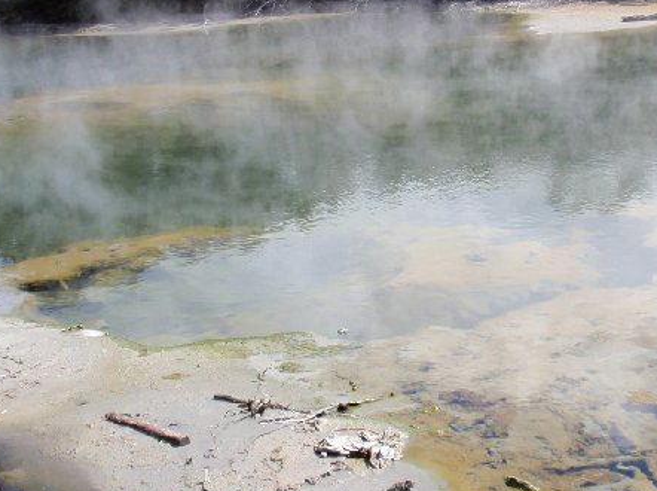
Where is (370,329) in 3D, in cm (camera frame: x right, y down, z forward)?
(29, 56, 669)

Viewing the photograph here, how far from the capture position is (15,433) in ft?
18.4

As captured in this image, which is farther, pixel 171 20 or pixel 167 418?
pixel 171 20

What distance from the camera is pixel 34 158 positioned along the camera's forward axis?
12.7m

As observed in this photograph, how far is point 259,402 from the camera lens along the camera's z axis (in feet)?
18.2

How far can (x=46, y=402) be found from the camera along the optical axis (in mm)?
5926

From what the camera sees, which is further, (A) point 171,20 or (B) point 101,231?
(A) point 171,20

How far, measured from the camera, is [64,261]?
865 cm

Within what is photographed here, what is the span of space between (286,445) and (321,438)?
188mm

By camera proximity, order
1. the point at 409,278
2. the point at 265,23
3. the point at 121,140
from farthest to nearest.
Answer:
the point at 265,23 > the point at 121,140 > the point at 409,278

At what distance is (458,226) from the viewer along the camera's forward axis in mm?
8666

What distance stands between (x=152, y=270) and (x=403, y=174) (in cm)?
338

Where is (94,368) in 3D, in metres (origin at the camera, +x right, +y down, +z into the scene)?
(-1.47, 0.77, 6.33)

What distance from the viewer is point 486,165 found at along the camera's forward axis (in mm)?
10721

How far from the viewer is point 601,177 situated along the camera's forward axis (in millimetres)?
9875

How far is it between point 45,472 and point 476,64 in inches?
534

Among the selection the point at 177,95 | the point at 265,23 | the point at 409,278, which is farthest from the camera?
the point at 265,23

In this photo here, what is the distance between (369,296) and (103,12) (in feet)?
79.7

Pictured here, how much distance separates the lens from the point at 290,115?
566 inches

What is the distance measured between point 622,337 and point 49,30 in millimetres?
25523

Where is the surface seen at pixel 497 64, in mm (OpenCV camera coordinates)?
(2975, -3184, 17169)

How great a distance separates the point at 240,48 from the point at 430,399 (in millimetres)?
17588

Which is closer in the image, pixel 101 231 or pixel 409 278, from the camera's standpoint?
pixel 409 278
